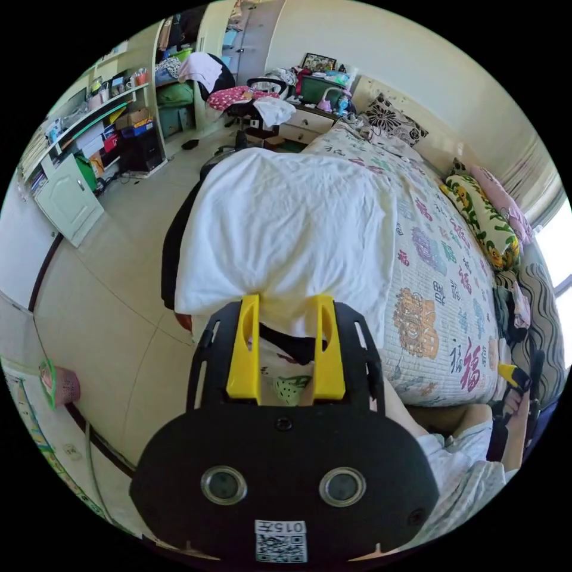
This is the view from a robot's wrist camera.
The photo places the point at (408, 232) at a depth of 53 centimeters.
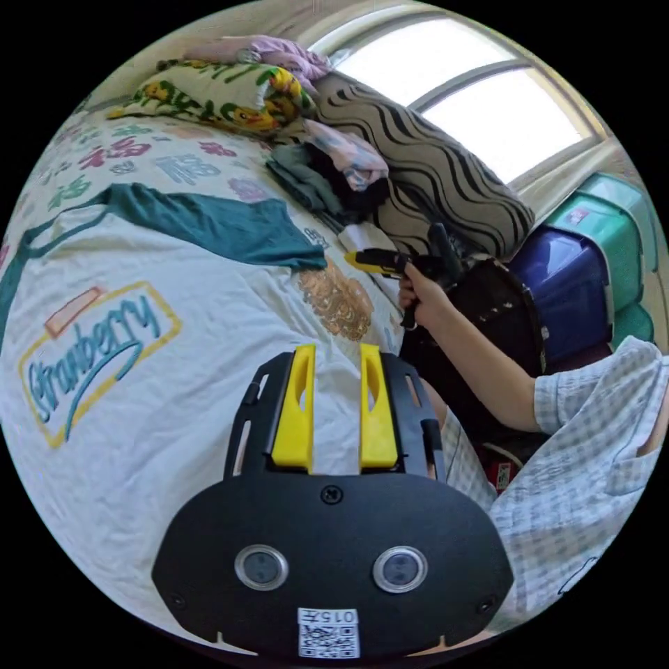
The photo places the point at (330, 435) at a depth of 30 centimeters.
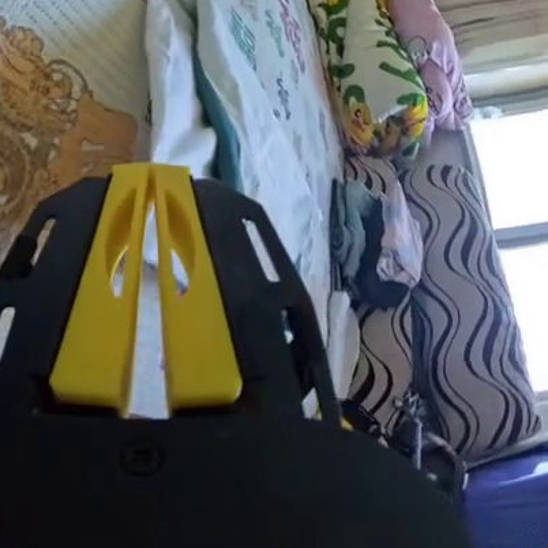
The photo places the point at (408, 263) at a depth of 141 centimeters.
